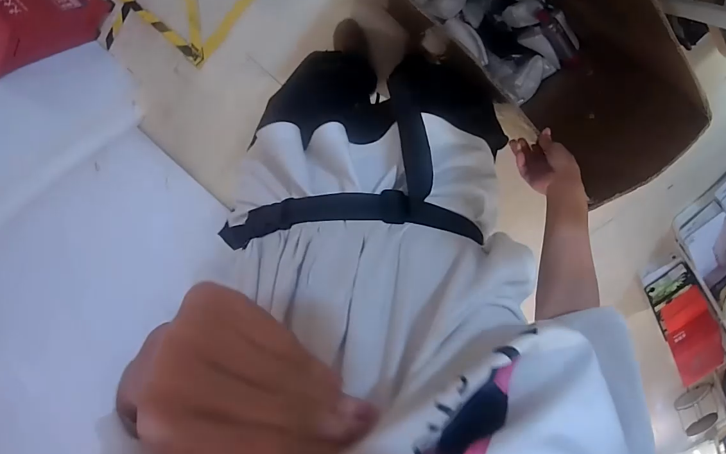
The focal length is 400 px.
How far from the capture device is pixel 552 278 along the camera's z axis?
41.1 cm

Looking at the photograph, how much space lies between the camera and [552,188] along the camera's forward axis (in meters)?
0.478

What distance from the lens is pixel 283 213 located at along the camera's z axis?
13.67 inches

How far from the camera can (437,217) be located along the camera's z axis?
343 millimetres

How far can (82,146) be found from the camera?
104.0cm

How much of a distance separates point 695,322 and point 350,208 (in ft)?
5.011

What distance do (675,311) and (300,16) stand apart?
5.592ft

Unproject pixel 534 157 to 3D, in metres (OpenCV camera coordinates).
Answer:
(0.274, -0.110, 0.580)

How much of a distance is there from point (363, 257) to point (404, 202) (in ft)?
0.258

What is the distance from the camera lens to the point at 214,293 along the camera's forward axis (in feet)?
0.506

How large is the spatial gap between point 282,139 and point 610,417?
0.357 metres

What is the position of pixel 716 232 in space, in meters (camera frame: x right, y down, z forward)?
(1.304, 0.018, 1.007)

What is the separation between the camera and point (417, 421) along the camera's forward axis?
13.9 centimetres

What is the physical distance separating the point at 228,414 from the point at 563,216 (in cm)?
44.2

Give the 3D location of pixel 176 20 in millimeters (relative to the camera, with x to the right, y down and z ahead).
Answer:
(-616, -697, 1083)

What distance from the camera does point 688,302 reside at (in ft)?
3.598

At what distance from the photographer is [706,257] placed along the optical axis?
1.027 metres
